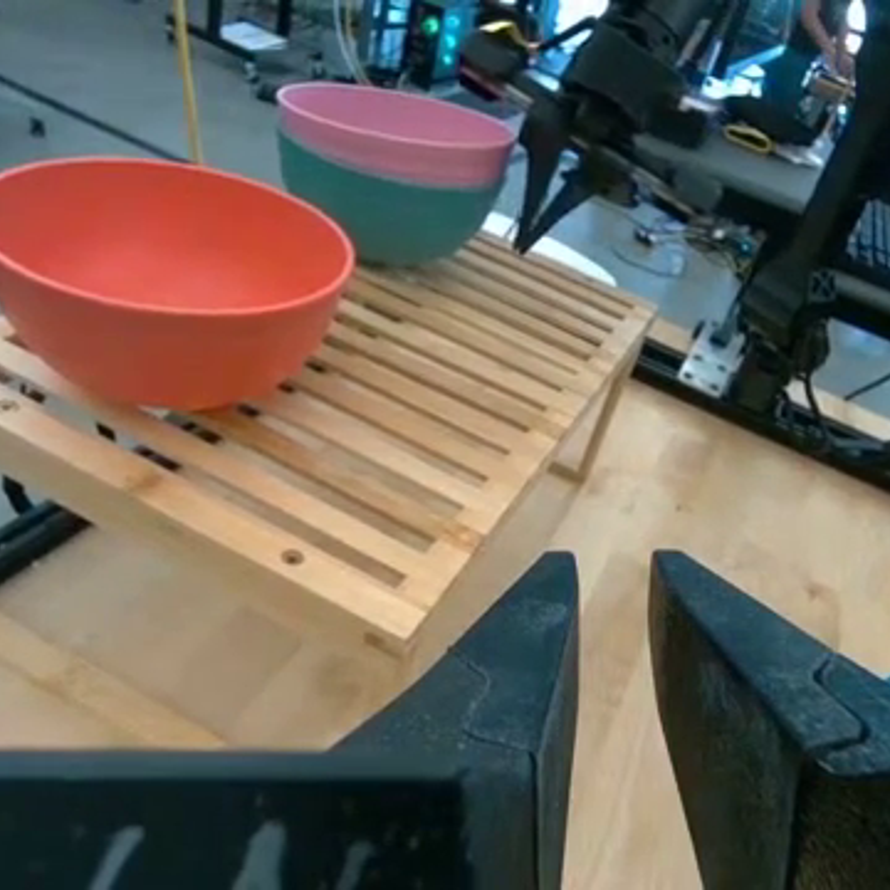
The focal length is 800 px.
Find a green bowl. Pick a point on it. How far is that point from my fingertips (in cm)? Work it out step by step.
Where the fingertips would meet: pixel (619, 593), depth ≈ 11.0 cm
Green bowl: pixel (396, 218), depth ≈ 48.4 cm
Forward = object depth - fingertip depth = 48.4 - 11.0 = 37.4 cm
Right of the fingertips ≈ -10.0 cm
Down from the fingertips ≈ -16.1 cm
Straight-line distance = sqrt(forward^2 + right^2 + down^2) = sqrt(37.4^2 + (-10.0)^2 + (-16.1)^2) = 41.9 cm
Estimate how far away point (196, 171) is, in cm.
39.0
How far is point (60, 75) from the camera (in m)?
3.486
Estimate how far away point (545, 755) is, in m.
0.060
